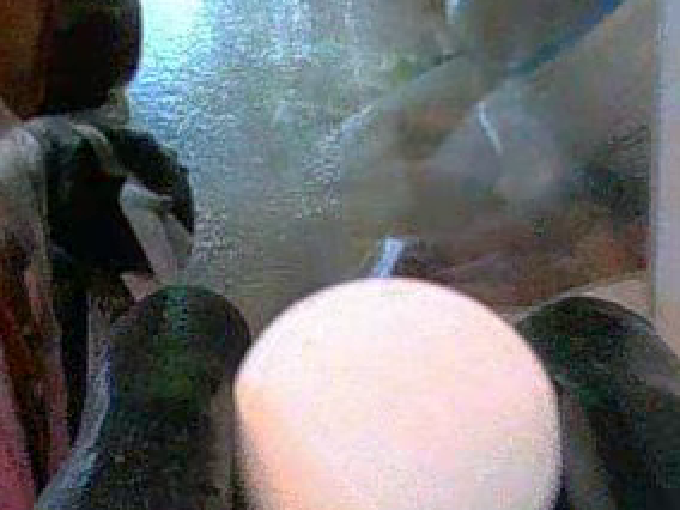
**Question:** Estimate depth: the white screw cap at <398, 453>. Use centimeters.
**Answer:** approximately 7.9cm

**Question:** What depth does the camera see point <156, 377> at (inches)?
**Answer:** approximately 3.1in

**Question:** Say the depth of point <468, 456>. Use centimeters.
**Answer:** approximately 7.9cm

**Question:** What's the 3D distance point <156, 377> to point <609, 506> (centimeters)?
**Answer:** approximately 3.7cm

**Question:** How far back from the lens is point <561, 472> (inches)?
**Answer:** approximately 3.2in

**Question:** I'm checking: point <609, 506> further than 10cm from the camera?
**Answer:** no

